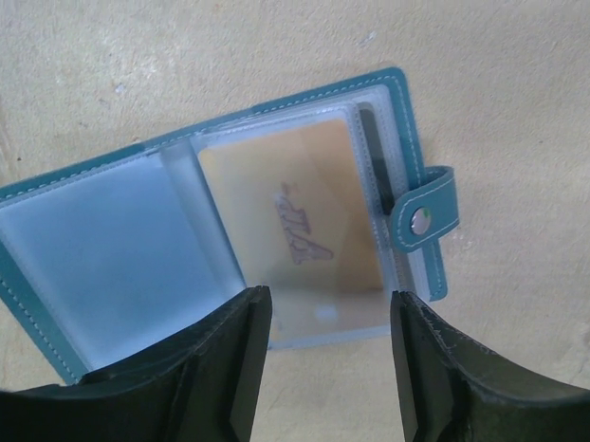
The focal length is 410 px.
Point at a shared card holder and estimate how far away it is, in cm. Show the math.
Pixel: (285, 196)
Edges: (10, 310), (454, 181)
Apparent size = √((454 - 10)² + (310 - 181)²) = 462 px
Physical size ≈ 15.8 cm
Depth = focal length × physical size / apparent size = 410 × 15.8 / 462 = 14.0 cm
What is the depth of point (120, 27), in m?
0.14
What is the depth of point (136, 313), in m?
0.15
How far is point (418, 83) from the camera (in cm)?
16.0
